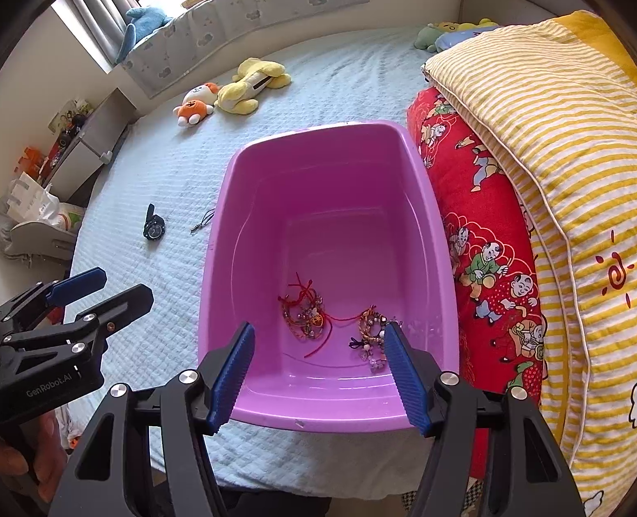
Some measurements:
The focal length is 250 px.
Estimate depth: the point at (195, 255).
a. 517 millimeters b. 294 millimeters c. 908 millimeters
a. 517 millimeters
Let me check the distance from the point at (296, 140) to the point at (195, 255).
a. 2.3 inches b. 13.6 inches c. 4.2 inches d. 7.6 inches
b. 13.6 inches
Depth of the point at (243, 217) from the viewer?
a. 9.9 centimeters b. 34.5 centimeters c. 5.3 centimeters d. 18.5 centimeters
b. 34.5 centimeters
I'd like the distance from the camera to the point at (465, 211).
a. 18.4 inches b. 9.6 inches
b. 9.6 inches
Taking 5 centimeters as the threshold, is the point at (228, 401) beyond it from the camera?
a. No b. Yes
b. Yes
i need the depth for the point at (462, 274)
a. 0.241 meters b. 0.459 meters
a. 0.241 meters
